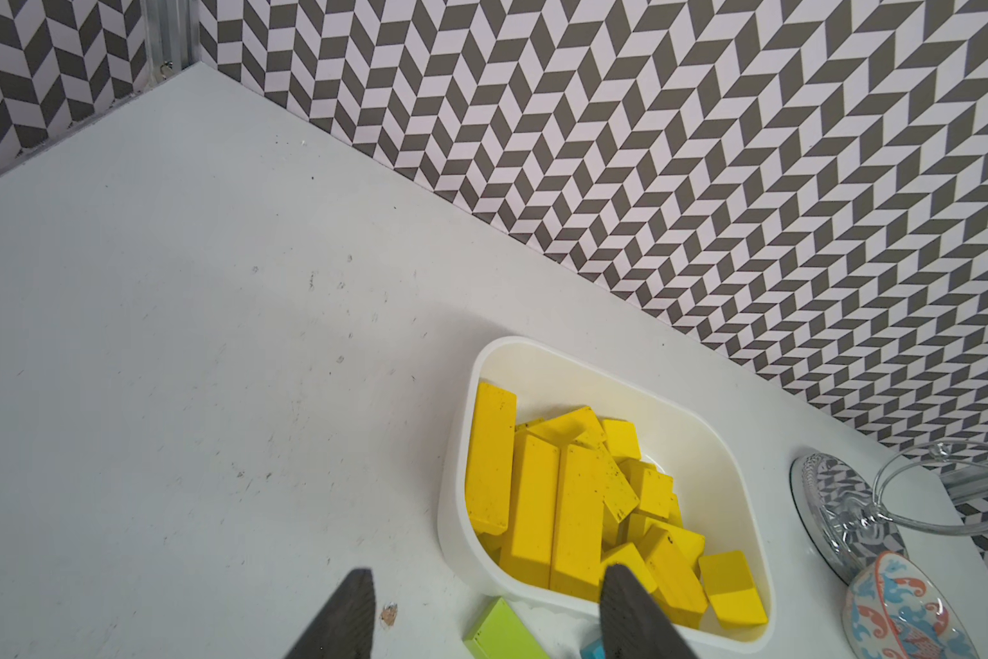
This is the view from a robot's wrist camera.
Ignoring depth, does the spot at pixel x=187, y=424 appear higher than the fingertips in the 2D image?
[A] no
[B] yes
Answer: B
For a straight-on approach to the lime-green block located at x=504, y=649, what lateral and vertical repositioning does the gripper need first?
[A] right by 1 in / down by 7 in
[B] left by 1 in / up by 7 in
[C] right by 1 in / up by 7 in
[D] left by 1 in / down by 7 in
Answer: A
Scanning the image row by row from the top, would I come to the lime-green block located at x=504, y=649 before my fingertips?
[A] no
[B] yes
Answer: A
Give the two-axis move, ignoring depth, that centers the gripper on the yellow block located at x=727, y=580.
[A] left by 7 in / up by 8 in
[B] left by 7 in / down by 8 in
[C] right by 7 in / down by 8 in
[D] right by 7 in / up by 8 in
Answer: C
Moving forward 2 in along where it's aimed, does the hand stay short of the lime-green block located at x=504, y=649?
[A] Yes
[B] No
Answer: A
